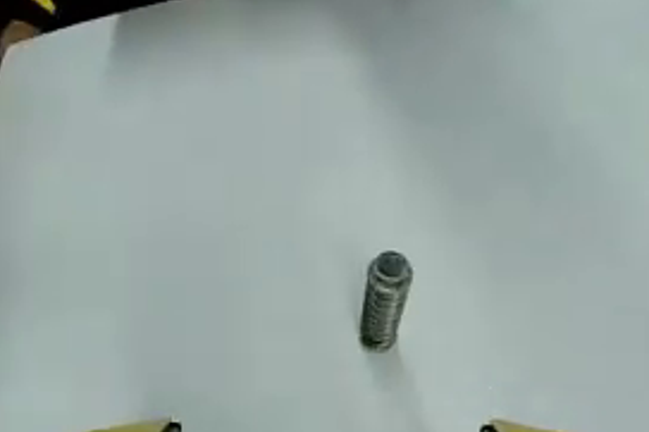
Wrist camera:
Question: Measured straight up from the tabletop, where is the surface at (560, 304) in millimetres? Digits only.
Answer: 0

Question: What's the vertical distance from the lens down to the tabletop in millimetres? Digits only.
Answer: 202

